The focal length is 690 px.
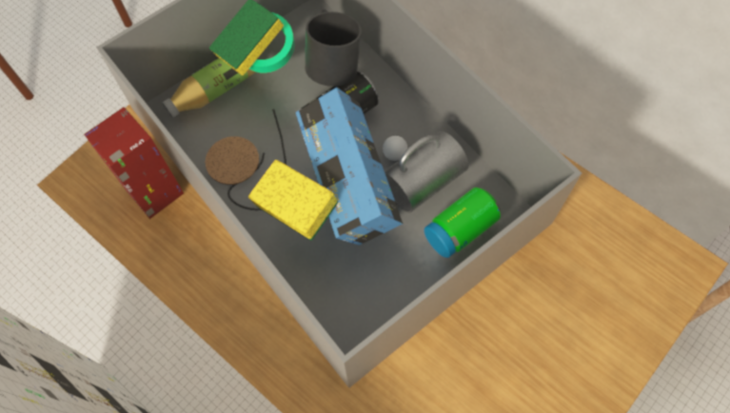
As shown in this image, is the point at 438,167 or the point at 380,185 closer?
the point at 380,185

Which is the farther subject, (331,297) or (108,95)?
(108,95)

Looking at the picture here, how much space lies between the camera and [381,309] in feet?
3.333

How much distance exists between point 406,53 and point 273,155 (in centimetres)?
27.2

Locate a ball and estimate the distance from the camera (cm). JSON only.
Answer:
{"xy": [394, 147], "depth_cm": 108.6}

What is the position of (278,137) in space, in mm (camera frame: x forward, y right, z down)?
(1140, -144, -114)

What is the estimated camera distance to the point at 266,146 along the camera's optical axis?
1134 mm

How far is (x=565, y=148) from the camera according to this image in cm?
152.4

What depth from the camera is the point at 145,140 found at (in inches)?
36.87

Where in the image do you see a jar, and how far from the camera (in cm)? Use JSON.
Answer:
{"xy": [463, 222], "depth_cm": 100.6}

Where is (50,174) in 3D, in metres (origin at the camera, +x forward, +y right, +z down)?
(1.121, -0.516, -0.052)

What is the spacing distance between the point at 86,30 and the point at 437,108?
1.498 m

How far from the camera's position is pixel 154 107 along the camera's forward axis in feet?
3.835

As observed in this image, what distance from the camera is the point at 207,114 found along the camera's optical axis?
1161 mm

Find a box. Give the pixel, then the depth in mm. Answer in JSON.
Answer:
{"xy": [135, 162], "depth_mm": 954}

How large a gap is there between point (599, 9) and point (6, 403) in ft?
3.430

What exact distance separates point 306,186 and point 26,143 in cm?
142.2

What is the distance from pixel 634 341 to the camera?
3.263 feet

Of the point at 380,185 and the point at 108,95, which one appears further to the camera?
the point at 108,95

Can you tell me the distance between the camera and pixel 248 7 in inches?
43.30
